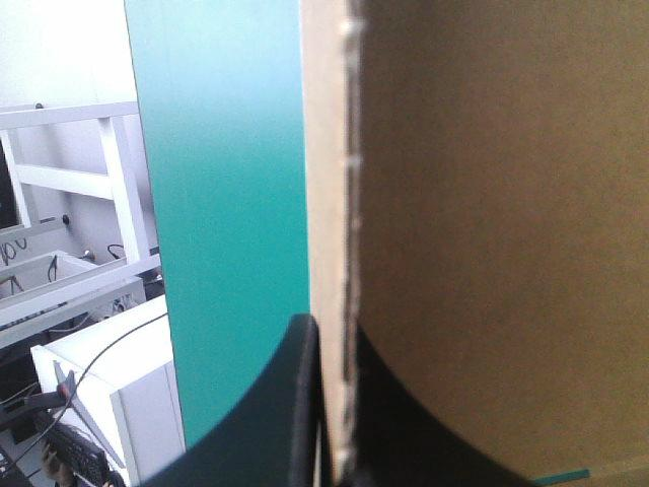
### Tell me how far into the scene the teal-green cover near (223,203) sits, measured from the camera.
approximately 0.400 meters

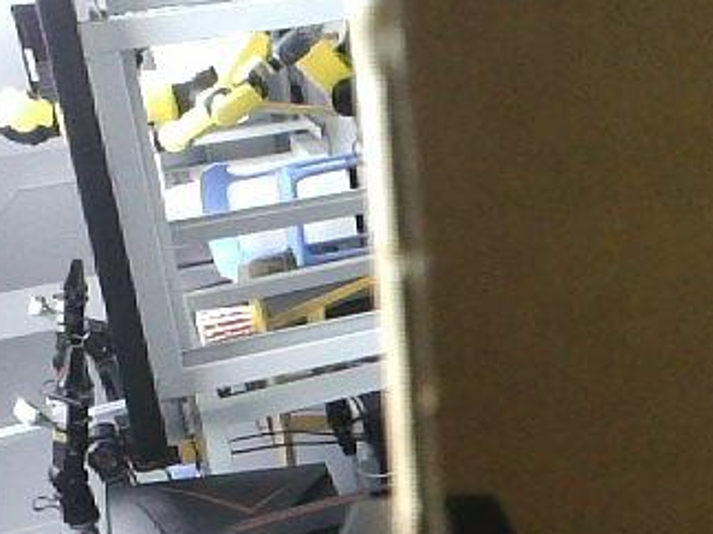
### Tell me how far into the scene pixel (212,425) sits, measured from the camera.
approximately 2.022 meters

